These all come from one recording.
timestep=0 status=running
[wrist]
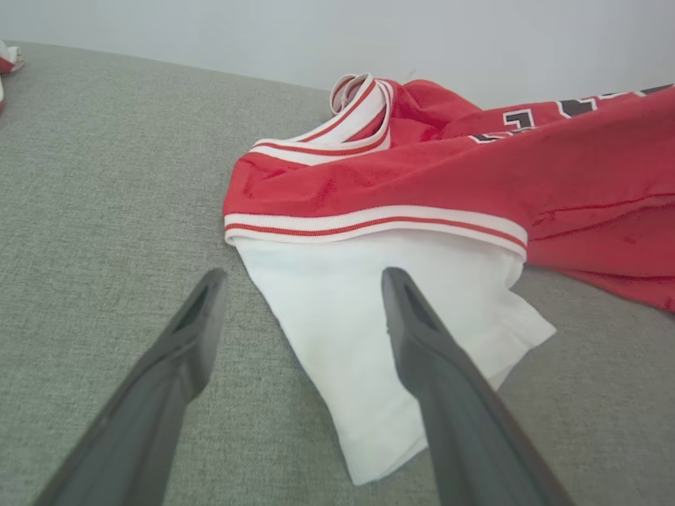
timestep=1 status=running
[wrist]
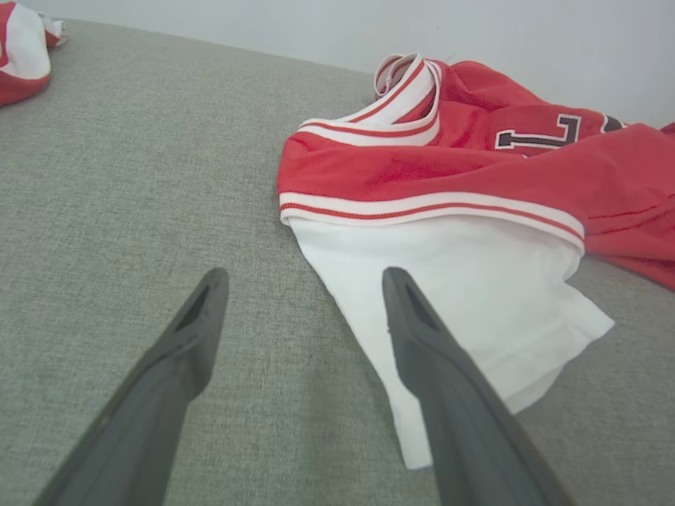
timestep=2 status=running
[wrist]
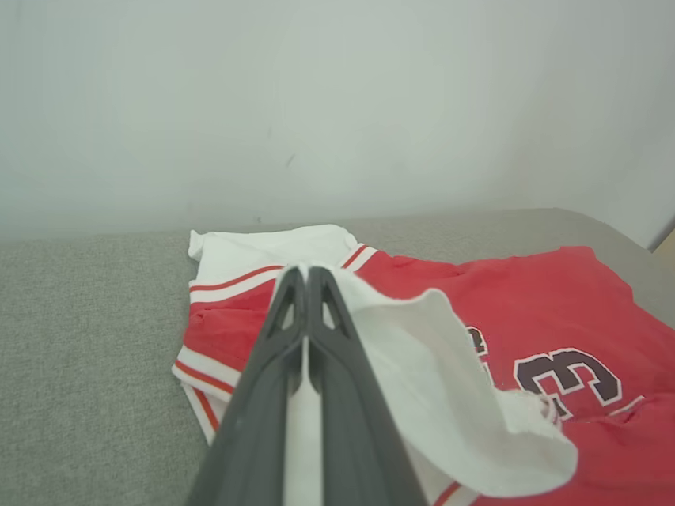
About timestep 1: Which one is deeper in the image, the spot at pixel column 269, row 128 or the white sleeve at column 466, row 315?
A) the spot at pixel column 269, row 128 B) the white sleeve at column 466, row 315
A)
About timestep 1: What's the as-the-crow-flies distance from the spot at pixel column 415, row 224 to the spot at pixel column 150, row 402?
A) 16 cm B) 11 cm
A)
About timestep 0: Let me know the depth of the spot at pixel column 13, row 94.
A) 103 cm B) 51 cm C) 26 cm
C)
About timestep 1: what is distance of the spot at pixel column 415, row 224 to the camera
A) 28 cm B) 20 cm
B)
